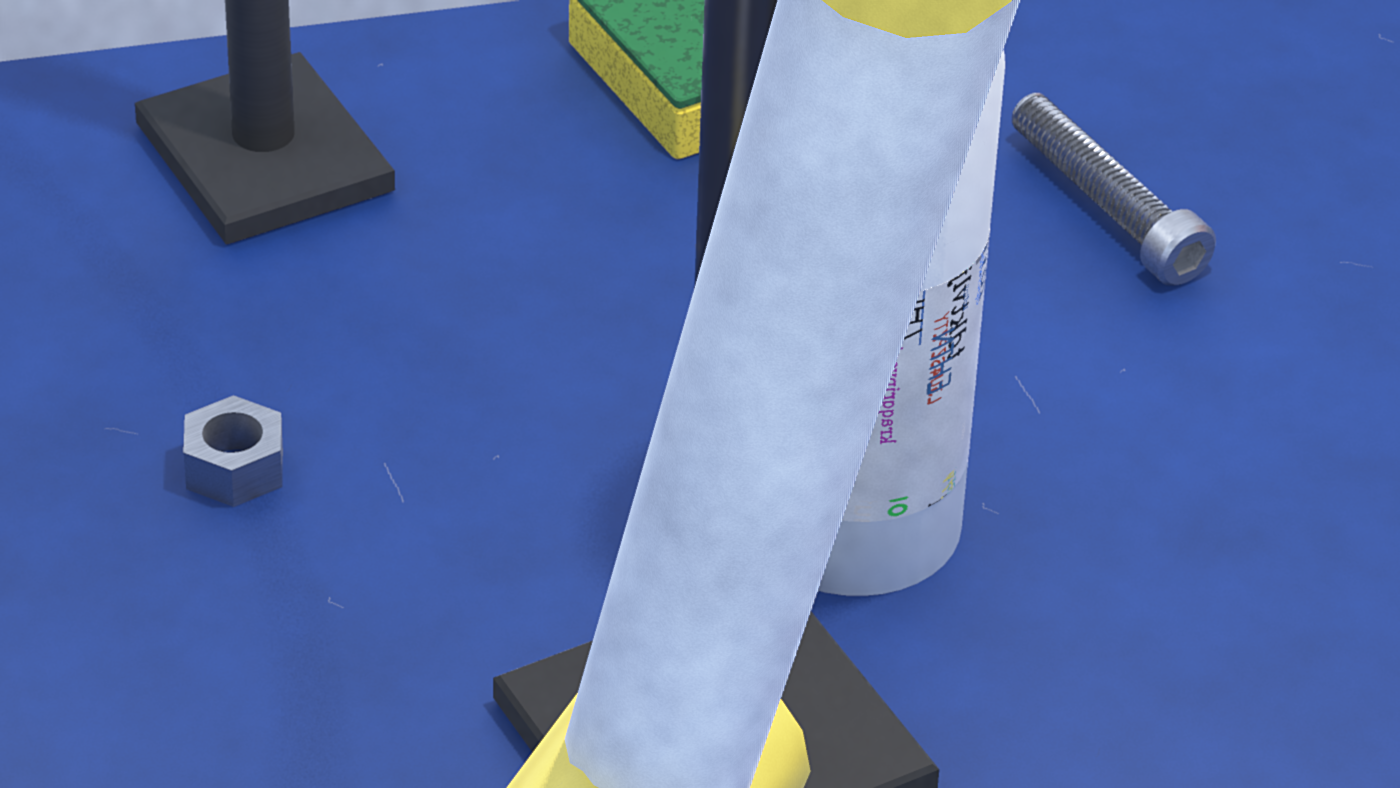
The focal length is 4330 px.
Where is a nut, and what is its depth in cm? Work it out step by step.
Location: (233, 433)
Edges: (184, 451), (282, 451)
Size in the image = 282 - 184 = 98 px
Real size ≈ 3.9 cm
Distance from the camera = focal length × real size / size in the image = 4330 × 3.9 / 98 = 172.3 cm
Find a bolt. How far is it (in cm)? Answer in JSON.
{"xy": [1118, 193], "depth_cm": 185.7}
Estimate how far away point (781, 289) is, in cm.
117.7
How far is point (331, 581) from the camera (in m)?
1.699
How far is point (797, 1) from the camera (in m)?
1.123
